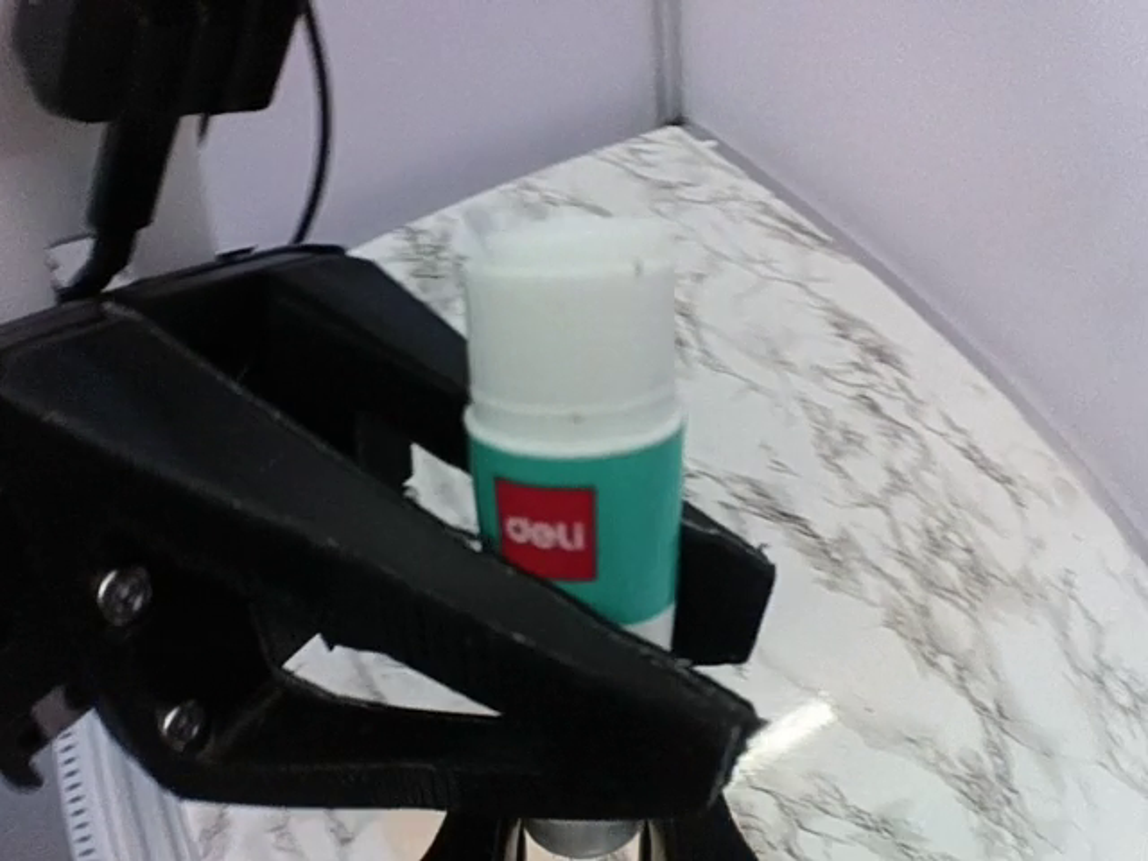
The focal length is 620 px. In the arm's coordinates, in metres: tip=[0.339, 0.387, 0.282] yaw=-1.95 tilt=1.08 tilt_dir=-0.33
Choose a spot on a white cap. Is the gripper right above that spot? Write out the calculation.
White cap: pixel (567, 295)
Spot straight below the gripper: (566, 740)
Error right in the picture ≈ 0.007 m
Error up in the picture ≈ 0.024 m
Picture right, in the arm's axes = (cos(yaw), sin(yaw)) = (cos(-1.95), sin(-1.95)) = (-0.370, -0.929)
Picture up, in the arm's axes = (-sin(yaw), cos(yaw)) = (0.929, -0.370)
Move = error right × picture right + error up × picture up = 0.007 × (-0.370, -0.929) + 0.024 × (0.929, -0.370) = (0.020, -0.015) m
New position = tip + move = (0.339, 0.387) + (0.020, -0.015) = (0.359, 0.372) m
Distance to move = √(0.020² + (-0.015)²) = 0.025 m
Lined up (within 0.02 m)? 0.025 ≥ 0.02, so no
